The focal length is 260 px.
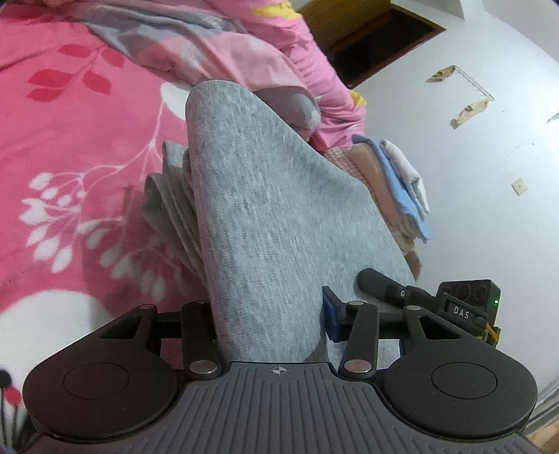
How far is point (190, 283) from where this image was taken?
0.192m

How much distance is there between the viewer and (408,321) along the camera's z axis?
80mm

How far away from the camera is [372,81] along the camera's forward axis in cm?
180.3

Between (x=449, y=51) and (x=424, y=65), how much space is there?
29.5 cm

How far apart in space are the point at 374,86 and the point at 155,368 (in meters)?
2.245

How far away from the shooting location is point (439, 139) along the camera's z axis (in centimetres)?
138.8

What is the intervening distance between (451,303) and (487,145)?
163.8 centimetres

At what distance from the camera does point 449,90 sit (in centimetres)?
137.3

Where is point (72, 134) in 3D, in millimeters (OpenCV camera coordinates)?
(-180, -82, 160)

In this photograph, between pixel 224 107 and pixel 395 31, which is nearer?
pixel 224 107

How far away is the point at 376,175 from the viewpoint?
550mm

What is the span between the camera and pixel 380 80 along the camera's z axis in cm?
175.5

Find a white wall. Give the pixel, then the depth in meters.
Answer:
(489, 175), 1.151 meters

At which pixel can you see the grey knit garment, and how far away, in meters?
(252, 210), 0.101 meters

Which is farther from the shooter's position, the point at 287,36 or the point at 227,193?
the point at 287,36

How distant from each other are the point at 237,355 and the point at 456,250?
1.506 m

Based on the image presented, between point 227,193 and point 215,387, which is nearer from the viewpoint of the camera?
point 215,387

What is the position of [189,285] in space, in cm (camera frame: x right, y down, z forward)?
(-7.1, 4.3, 19.1)

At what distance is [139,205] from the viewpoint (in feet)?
0.630
